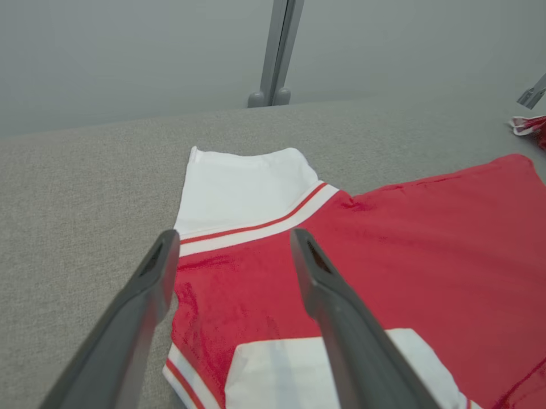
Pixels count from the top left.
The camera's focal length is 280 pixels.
**Farther one, the surface at (x=77, y=303) or the surface at (x=263, y=26)?**
surface at (x=263, y=26)

**the surface at (x=388, y=45) or the surface at (x=509, y=386) nearer to camera**
surface at (x=509, y=386)

**Give the depth of the surface at (x=273, y=174) relative to the camera. Answer in cm.**
27.7

**Give me the direct distance from the surface at (x=263, y=26) to the surface at (x=307, y=337). Answer in cm.**
59.0

**How far is the surface at (x=209, y=335) away from the surface at (x=509, y=386)? Answer in cm.**
20.6

**Say how far the surface at (x=77, y=303) is from the surface at (x=273, y=174). Answer in cm.**
19.5

